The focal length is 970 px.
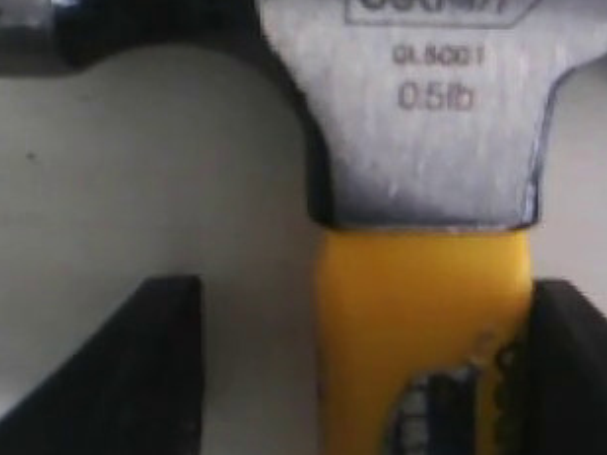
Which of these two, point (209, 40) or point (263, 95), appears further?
point (263, 95)

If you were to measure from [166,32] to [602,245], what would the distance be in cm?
7.5

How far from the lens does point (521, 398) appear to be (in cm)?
11.2

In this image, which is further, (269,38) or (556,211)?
(556,211)

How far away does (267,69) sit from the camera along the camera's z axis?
0.10m

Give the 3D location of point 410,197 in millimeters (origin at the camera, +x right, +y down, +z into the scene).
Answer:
(11, -3, 101)

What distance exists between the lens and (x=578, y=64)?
9.6 centimetres

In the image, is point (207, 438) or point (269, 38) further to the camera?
point (207, 438)

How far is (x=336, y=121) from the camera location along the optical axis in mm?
97

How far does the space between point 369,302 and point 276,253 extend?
37 millimetres

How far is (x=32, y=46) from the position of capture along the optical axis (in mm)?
98

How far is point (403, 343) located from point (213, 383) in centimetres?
4.6

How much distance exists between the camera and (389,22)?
3.68 inches

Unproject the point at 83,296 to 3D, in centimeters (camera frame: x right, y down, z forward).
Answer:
(-3.1, 0.9, 14.1)

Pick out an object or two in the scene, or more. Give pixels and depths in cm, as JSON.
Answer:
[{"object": "hammer", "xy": [414, 54], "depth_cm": 9.5}]

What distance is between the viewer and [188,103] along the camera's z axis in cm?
13.4

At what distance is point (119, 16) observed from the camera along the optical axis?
9.8cm

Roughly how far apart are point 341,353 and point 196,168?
0.134ft
